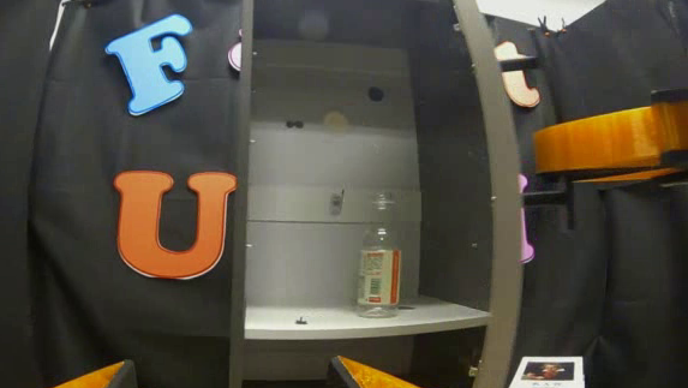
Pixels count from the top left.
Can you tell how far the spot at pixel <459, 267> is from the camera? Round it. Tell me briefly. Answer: About 0.61 m from the camera.
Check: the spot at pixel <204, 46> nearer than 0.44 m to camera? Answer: no
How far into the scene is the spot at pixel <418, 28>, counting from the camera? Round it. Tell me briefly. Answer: I'd estimate 0.71 m.
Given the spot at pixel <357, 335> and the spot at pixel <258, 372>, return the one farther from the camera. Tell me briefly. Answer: the spot at pixel <258, 372>
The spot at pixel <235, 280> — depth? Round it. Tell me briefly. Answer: Maybe 0.42 m.
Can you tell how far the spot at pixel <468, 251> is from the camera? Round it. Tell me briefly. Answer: Depth: 0.59 m.
